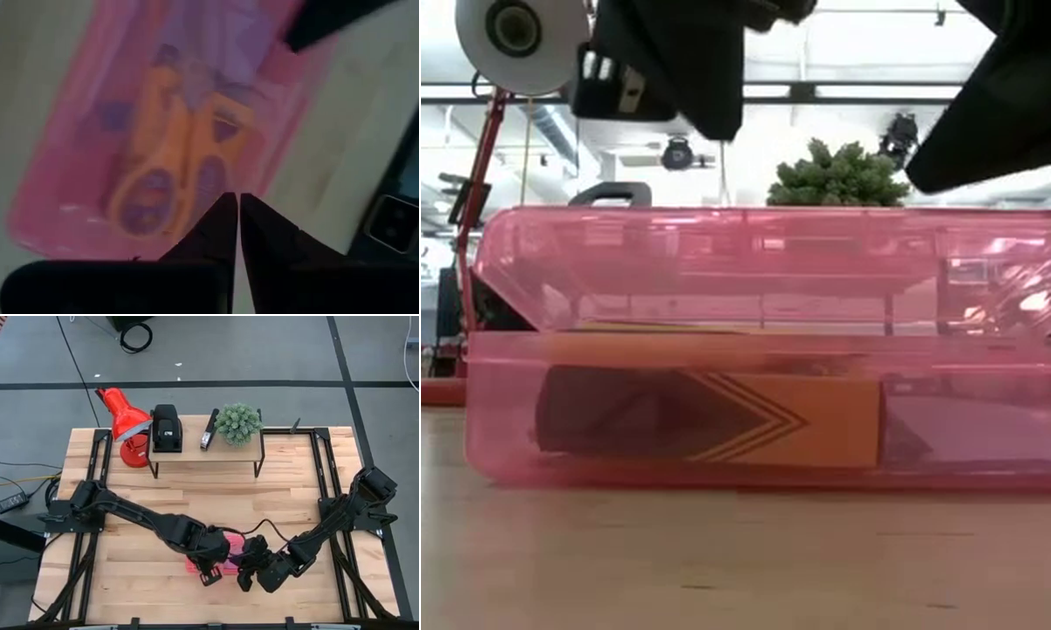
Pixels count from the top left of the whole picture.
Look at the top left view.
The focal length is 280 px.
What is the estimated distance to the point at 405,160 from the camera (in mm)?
278

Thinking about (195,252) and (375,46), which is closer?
(195,252)

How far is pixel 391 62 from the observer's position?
0.253 m

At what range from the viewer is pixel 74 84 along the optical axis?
0.190 m

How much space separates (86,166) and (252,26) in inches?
6.30

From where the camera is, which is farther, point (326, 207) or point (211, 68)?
point (326, 207)

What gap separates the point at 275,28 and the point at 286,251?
200 mm

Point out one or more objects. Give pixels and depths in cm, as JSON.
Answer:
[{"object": "yellow-handled scissors", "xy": [170, 157], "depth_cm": 21.3}]

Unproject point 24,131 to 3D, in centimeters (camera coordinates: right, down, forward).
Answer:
(-12.2, -1.7, 18.8)

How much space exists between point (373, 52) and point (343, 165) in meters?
0.103

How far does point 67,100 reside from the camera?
7.51 inches

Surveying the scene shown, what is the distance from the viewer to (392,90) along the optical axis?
0.852 feet

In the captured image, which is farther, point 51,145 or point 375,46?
point 375,46

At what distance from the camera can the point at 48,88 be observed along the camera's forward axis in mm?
187

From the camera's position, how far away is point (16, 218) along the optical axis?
196mm

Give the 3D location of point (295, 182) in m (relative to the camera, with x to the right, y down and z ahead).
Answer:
(0.076, 0.023, 0.249)

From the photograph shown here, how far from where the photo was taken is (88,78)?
0.191 metres
